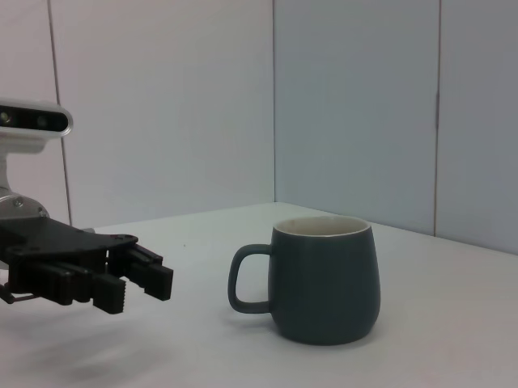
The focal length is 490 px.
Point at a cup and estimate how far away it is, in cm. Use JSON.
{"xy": [322, 302], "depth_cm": 38.4}
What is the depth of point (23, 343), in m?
0.400
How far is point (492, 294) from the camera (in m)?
0.484
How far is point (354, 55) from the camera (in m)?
0.789
